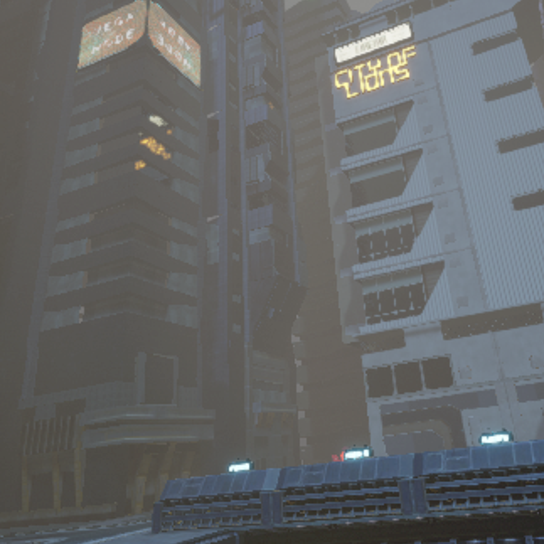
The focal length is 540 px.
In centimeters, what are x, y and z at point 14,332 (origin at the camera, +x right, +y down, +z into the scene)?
(-1932, 411, 4552)

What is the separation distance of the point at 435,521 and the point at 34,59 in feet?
174

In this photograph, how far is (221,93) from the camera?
56763mm

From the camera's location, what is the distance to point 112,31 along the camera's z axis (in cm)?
5356

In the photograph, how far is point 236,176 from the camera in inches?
2175

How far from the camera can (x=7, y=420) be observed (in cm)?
4407

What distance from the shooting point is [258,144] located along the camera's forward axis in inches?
2222

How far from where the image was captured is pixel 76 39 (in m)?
55.3

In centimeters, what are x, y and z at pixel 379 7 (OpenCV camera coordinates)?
(1430, -3528, 6616)

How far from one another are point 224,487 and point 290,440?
29082 mm

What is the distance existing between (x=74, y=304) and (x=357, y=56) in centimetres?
3874

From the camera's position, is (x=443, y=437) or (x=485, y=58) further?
(x=485, y=58)

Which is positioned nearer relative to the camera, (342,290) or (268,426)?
(268,426)

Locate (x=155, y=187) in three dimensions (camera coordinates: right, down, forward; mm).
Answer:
(-9834, -7687, 48083)

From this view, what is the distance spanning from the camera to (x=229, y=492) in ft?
82.0

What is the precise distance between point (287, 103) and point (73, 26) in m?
23.6

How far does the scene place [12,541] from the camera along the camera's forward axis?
3153 cm

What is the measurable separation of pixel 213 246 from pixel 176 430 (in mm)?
16665

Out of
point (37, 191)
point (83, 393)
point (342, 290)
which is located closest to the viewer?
point (83, 393)

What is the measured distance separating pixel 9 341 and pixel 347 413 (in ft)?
120

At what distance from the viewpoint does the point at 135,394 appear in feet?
138

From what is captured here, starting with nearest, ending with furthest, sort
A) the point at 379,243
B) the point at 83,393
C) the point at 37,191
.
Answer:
the point at 83,393 < the point at 37,191 < the point at 379,243

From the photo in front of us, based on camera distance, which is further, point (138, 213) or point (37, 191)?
point (37, 191)
